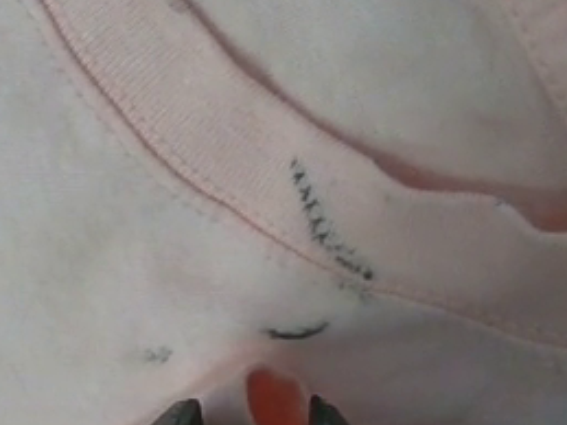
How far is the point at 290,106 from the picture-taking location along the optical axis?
5.56 inches

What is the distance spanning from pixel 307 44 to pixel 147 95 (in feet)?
0.097

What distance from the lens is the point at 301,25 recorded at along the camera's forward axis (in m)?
0.136

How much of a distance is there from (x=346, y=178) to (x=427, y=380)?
3.7 cm

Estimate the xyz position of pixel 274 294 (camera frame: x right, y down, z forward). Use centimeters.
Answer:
(-0.2, 1.5, 15.3)

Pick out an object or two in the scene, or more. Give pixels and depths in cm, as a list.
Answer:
- ribbed collar (114,40): 14.7 cm

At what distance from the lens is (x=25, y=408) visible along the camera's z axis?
0.599 ft

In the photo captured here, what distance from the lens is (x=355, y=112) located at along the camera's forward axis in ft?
0.453

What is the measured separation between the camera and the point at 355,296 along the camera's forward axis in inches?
5.80

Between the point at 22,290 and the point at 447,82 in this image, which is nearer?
the point at 447,82

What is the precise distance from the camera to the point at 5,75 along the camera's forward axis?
15.6 cm

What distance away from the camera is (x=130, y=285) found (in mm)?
163

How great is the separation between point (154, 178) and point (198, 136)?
0.012 metres

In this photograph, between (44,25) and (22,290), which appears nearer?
(44,25)

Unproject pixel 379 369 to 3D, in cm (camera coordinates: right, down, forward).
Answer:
(1.7, 2.7, 14.8)

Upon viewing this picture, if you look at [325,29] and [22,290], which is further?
[22,290]

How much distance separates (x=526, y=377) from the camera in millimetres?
137

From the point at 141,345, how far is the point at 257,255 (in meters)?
0.033
